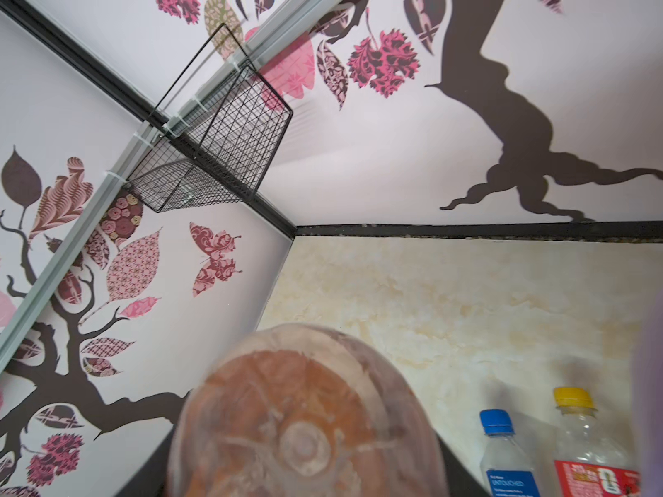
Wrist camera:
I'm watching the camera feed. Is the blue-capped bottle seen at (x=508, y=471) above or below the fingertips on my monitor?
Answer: below
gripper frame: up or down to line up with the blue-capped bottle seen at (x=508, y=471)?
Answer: down
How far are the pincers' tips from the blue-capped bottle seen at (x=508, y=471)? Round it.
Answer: ~33 cm
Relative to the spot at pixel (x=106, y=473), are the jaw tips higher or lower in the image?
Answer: higher
